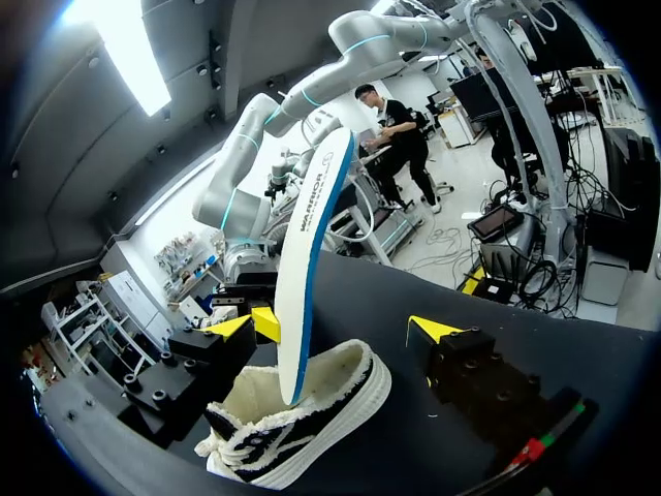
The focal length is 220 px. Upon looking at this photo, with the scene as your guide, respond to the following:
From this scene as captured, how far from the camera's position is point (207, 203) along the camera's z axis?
36.4cm

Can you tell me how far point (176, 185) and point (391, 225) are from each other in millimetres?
4371

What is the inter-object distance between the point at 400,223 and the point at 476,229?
0.977 metres

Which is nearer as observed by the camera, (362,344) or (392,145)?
(362,344)

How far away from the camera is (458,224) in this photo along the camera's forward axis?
160.8 cm

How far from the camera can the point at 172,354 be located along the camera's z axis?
0.193 feet

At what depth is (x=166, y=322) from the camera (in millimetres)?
3208

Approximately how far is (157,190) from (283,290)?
4927mm

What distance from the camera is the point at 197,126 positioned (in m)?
3.518

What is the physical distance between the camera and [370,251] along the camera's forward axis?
1.857 meters

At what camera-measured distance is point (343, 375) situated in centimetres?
22.0

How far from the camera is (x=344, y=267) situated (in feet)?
1.544

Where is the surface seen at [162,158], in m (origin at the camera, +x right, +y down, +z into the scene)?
(-3.558, -1.764, 3.294)

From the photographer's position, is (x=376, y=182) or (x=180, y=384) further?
(x=376, y=182)

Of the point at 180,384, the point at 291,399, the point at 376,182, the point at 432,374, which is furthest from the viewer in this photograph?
the point at 376,182

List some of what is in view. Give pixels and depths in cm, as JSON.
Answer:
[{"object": "insole", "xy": [310, 248], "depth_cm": 14.4}]

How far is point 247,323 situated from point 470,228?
1079 mm

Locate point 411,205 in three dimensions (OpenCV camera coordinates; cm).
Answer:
(93.4, -44.6, 244.2)
